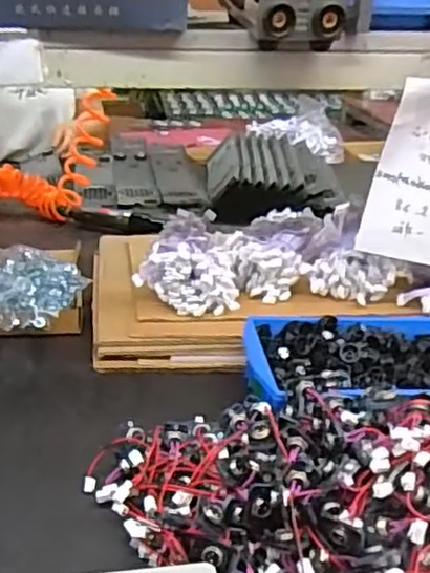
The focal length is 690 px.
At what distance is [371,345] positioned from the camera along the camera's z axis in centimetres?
82.2

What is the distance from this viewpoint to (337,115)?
2.793m

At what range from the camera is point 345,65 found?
2.742ft

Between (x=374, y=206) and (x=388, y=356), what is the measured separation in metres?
0.208

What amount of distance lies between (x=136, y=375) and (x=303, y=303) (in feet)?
0.866

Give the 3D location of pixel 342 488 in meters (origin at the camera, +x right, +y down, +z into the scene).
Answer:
(0.112, 0.178, 0.602)

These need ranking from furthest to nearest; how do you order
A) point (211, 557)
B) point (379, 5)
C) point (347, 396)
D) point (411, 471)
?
point (379, 5) → point (347, 396) → point (411, 471) → point (211, 557)

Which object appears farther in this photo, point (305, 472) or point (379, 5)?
point (379, 5)

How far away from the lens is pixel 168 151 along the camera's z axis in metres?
1.839

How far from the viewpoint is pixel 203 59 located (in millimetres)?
803

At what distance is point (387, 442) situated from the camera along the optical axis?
61.0 cm

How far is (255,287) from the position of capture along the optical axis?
0.979m

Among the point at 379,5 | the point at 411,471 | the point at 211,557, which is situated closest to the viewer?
the point at 211,557

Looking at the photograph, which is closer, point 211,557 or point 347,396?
point 211,557

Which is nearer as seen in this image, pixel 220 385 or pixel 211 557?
pixel 211 557

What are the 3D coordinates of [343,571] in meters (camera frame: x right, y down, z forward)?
(0.106, 0.235, 0.556)

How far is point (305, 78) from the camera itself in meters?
0.838

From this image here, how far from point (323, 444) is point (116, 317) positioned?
0.388 metres

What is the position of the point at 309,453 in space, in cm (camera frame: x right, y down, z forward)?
(8.4, 14.9, 60.7)

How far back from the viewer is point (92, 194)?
1.495 m

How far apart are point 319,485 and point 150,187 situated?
112.1cm

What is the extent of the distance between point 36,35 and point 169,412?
448 millimetres

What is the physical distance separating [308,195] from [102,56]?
2.483 ft
